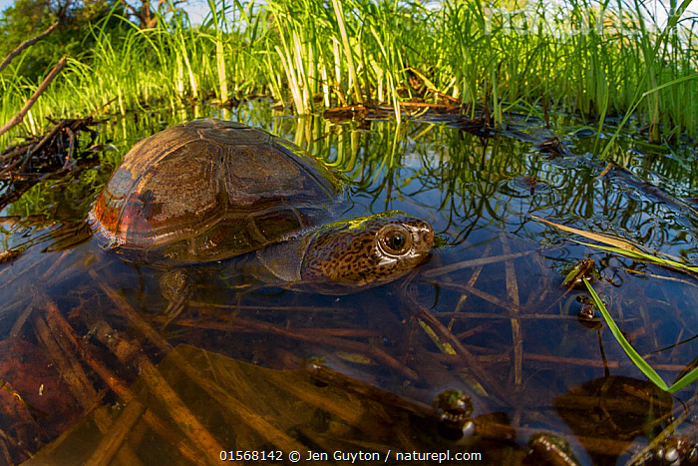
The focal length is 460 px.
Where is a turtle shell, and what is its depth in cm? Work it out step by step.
Pixel: (210, 194)
Edges: (91, 212), (338, 180)
Size in the image = √((338 - 91)² + (212 - 180)²) = 249 px
Real size ≈ 15.0 cm
Depth = focal length × real size / size in the image = 460 × 15.0 / 249 = 27.7 cm
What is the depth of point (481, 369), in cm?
17.1
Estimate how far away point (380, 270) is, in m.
0.231
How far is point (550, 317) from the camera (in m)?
0.189
